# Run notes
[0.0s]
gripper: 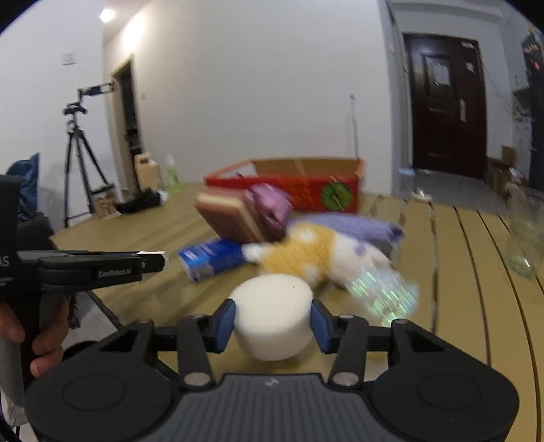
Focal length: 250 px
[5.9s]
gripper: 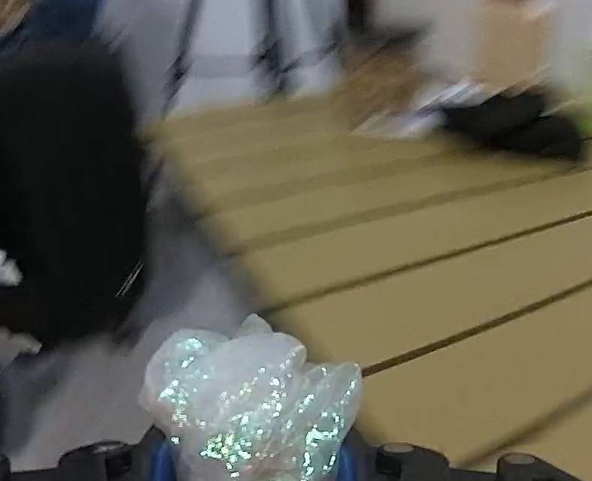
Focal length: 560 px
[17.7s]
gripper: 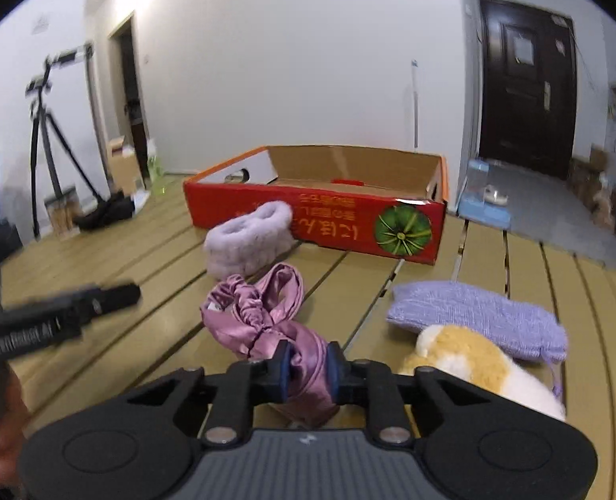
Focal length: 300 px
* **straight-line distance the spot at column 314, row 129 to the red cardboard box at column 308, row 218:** 1481 mm.
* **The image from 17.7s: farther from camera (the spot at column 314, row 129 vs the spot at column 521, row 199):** The spot at column 521, row 199.
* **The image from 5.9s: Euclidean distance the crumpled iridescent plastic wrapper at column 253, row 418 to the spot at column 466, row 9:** 2530 mm.
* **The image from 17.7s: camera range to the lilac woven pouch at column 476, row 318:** 164 mm.
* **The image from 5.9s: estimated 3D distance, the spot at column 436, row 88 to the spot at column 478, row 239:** 267 mm.
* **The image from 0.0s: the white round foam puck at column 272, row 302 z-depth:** 129 mm.
